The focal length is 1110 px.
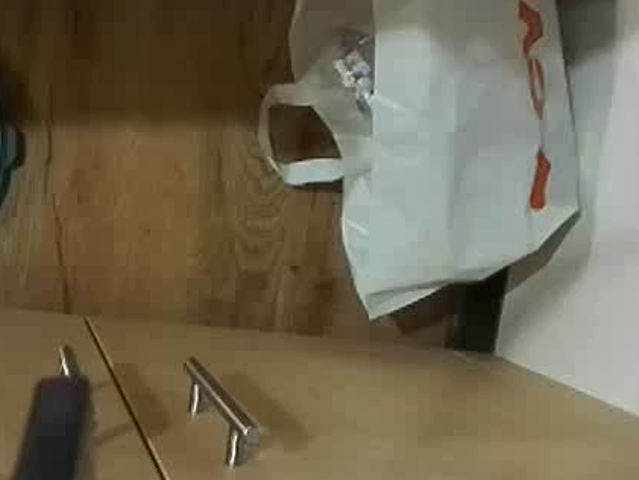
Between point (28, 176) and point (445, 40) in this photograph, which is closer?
point (445, 40)

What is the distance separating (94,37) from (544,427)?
2.257 feet

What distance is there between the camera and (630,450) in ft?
2.805

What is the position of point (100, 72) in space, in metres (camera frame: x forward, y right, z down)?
(1.283, -0.254, -0.194)

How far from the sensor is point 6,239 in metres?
1.266

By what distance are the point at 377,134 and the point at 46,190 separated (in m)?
0.411

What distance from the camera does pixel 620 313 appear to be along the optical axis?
43.85 inches

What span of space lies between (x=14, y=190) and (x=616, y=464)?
762 mm

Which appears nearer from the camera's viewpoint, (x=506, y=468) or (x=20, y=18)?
(x=506, y=468)

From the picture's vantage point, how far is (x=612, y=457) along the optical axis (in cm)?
81.6

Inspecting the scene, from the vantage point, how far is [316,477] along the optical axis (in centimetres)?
63.2

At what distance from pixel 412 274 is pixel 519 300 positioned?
0.238m

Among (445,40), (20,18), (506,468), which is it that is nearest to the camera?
(506,468)

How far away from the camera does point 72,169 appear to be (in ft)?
4.204

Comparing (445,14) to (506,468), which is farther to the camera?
(445,14)

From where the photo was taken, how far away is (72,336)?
3.508 feet

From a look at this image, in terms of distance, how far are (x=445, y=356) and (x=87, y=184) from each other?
462mm

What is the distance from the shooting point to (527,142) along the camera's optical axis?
1140mm

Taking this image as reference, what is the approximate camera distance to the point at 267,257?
1.349 m

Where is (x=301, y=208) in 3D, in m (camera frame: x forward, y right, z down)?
(1.356, -0.024, -0.037)

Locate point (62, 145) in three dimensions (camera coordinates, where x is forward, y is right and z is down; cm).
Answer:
(127.6, -29.8, -11.0)

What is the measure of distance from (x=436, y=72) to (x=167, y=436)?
0.519 meters

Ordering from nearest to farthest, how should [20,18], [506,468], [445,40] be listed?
[506,468] → [445,40] → [20,18]
